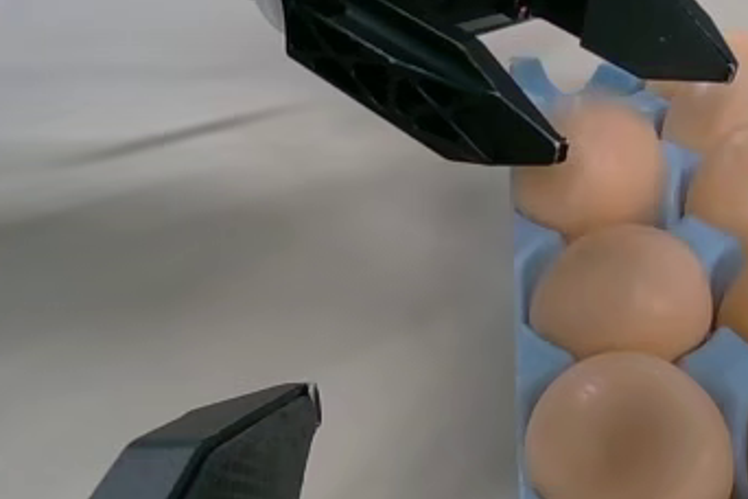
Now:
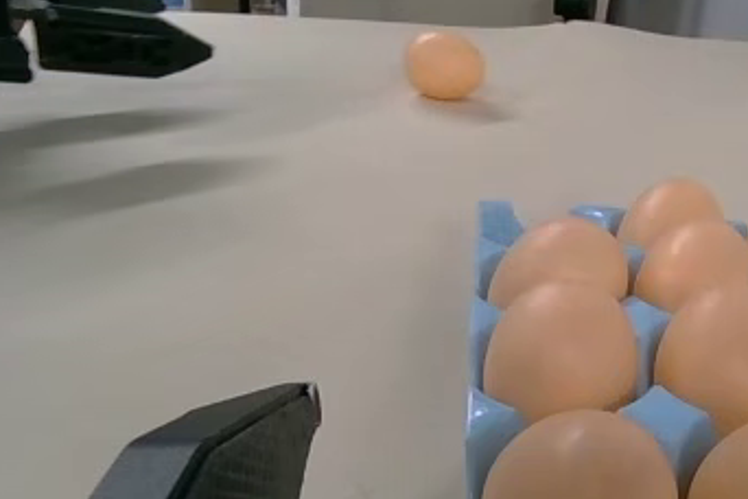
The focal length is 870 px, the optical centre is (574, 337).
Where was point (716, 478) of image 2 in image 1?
[746, 290]
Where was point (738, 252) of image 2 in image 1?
out of view
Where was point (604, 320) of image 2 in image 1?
[640, 154]
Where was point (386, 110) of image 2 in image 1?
out of view
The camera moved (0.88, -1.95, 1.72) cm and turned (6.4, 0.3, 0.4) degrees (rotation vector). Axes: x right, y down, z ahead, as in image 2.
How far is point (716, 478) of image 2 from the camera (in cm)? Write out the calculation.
Same point in image 1: (746, 290)
Lens distortion: small
Corrected for the turn = (746, 290) rotated by (-6.4, -0.3, -0.4) degrees = (741, 386)
Parallax in y = 386 − 478 = -92 px
Pixels from centre = 386 − 337 = 49 px
Depth = (focal length × move down − pixels from centre × move ahead) / parallax = (870 × (-1.95) − 49 × 1.72) / (-92) = (-1696.5 − 84.28) / (-92) = -1780.78 / (-92) = 19.4 cm
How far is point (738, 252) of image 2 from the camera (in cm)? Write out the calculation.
Same point in image 1: out of view, so can't triangulate
Depth by eye ≈ 27.9 cm
